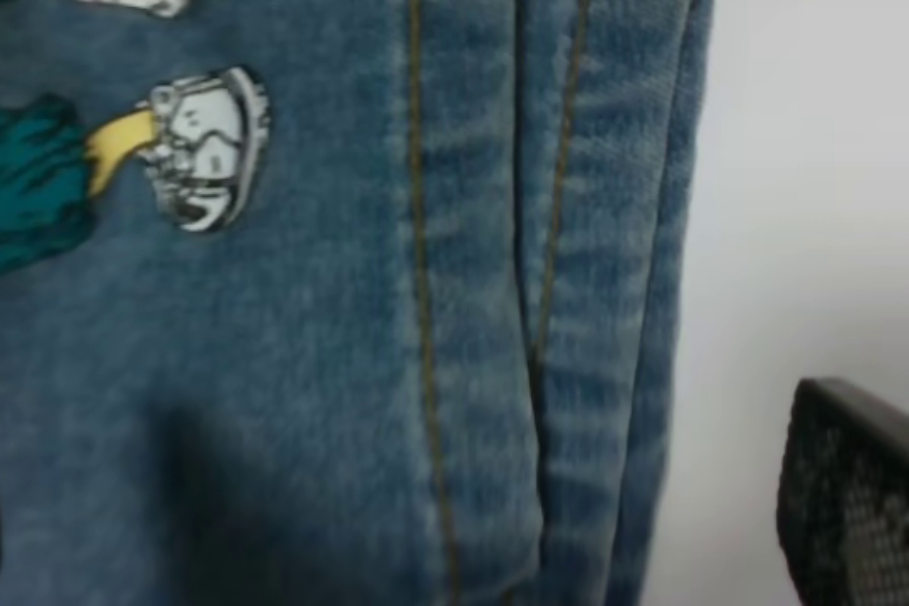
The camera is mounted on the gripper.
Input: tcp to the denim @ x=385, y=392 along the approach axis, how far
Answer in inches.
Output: 1.6 inches.
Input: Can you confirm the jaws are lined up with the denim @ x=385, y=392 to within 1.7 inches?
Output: Yes.
